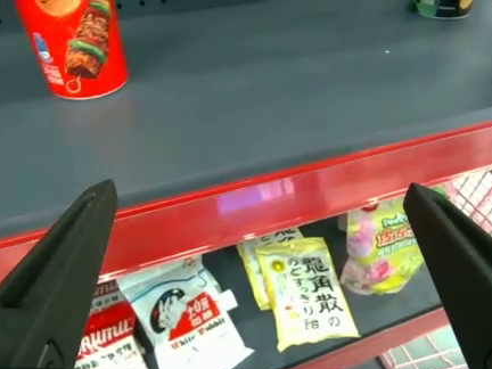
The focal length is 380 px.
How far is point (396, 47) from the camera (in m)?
0.363
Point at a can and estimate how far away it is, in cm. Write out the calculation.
Pixel: (72, 29)
Edge pixels: (37, 53), (119, 36)
Span in pixels = √((119 − 37)² + (53 − 36)²) = 84 px
Physical span ≈ 6.1 cm
Depth = focal length × physical span ÷ span in pixels = 380 × 6.1 ÷ 84 = 27.6 cm
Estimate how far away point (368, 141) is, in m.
0.253
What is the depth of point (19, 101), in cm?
29.6
